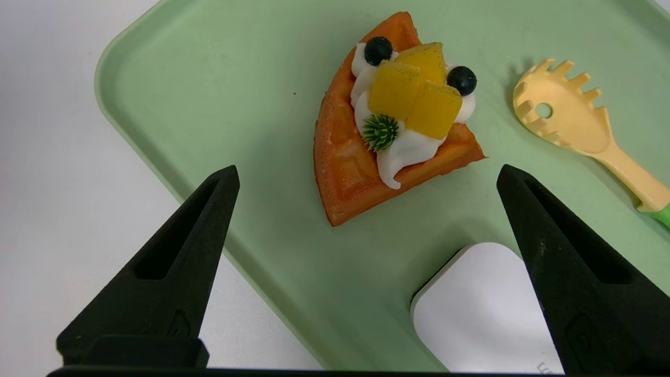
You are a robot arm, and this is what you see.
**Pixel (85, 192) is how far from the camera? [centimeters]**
19

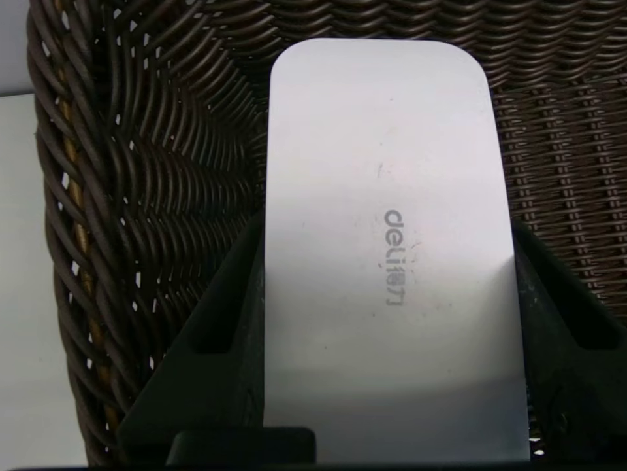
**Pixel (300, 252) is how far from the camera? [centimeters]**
10

